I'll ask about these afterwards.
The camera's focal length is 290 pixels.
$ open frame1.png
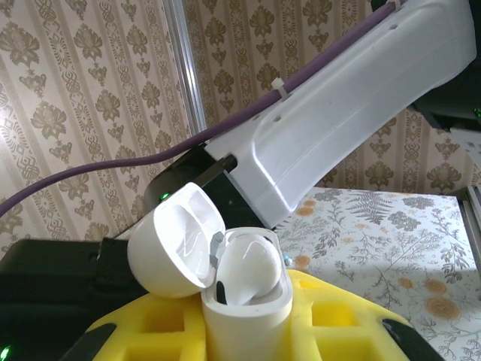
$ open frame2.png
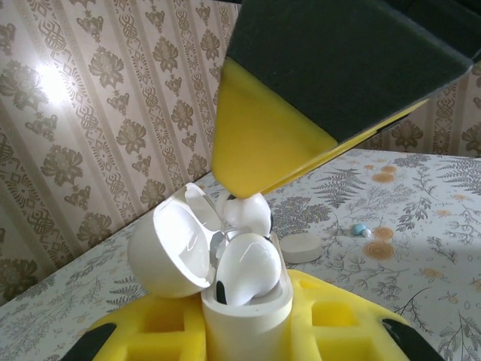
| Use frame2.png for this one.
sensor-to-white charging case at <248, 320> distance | 65 millimeters |
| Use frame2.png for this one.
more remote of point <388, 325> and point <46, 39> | point <46, 39> |
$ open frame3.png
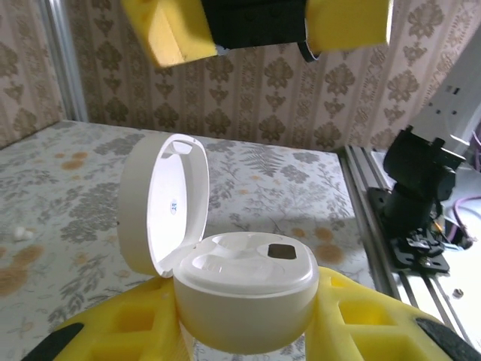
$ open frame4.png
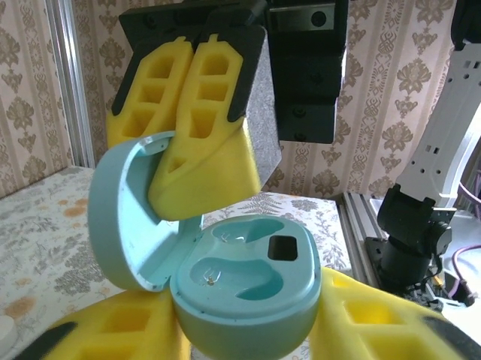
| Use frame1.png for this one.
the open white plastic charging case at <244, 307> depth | 61 millimeters |
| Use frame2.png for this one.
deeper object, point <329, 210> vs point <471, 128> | point <471, 128> |
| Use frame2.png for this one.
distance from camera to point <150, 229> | 68 millimeters |
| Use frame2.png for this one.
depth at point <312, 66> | 60 millimeters |
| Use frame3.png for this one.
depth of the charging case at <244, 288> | 63 millimeters |
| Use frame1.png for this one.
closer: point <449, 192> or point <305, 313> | point <305, 313> |
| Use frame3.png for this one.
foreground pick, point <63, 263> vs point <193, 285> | point <193, 285> |
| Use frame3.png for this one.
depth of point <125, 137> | 697 millimeters |
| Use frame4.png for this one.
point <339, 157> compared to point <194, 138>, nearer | point <194, 138> |
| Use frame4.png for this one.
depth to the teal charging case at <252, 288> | 83 millimeters |
